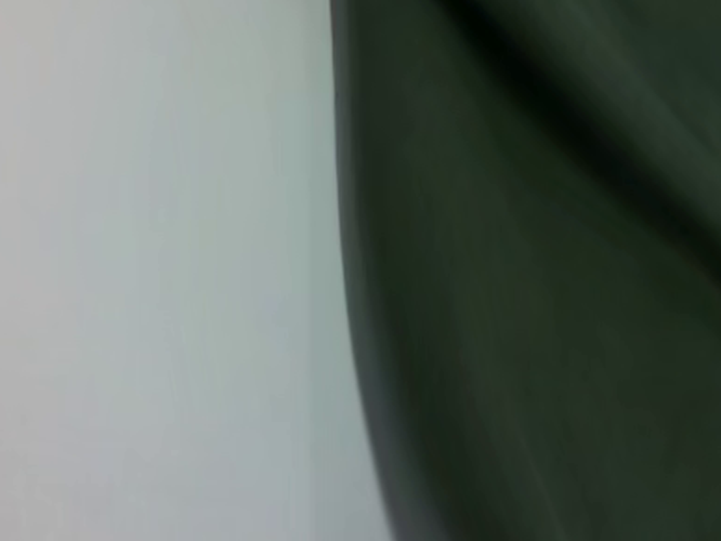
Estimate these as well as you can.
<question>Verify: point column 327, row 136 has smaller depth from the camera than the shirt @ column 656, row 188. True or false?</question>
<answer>true</answer>
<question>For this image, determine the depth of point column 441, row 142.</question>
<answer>21.3 cm</answer>
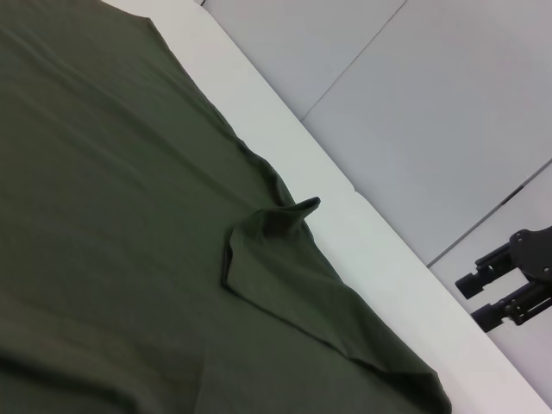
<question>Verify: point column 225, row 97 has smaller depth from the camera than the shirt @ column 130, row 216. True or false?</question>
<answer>false</answer>
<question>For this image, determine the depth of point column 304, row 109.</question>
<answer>104.6 cm</answer>
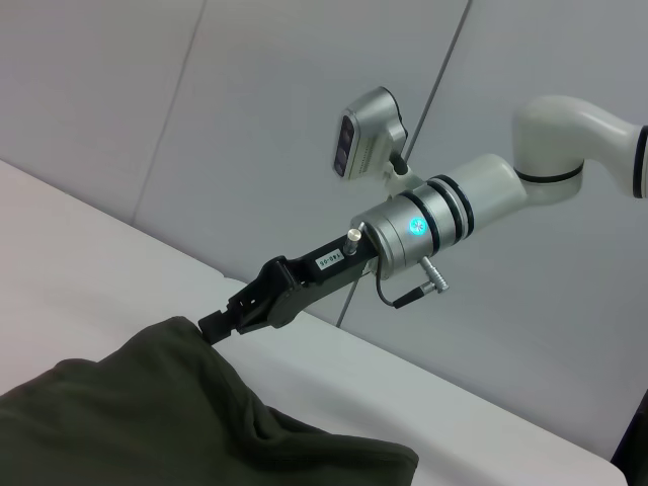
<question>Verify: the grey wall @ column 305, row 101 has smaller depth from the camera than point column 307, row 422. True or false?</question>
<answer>false</answer>
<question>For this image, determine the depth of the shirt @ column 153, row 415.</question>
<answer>45.2 cm</answer>
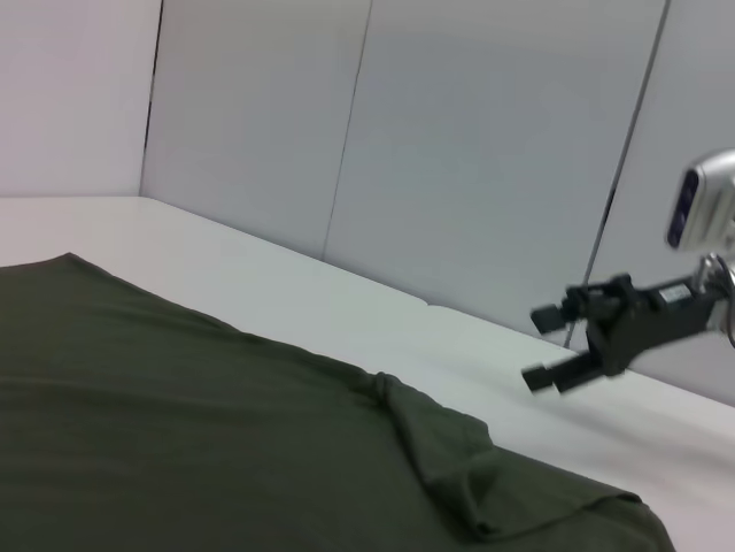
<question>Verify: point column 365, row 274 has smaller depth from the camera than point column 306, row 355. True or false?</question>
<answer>false</answer>
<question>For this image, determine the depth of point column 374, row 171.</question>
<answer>98.4 cm</answer>
